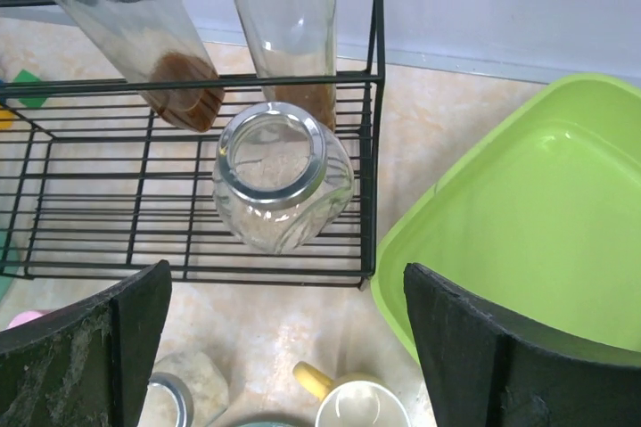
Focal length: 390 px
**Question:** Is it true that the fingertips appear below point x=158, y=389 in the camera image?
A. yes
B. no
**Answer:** B. no

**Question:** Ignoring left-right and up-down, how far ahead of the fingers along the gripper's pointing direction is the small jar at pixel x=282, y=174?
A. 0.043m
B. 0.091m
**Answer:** B. 0.091m

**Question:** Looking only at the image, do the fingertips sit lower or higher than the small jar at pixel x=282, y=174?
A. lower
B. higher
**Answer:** A. lower

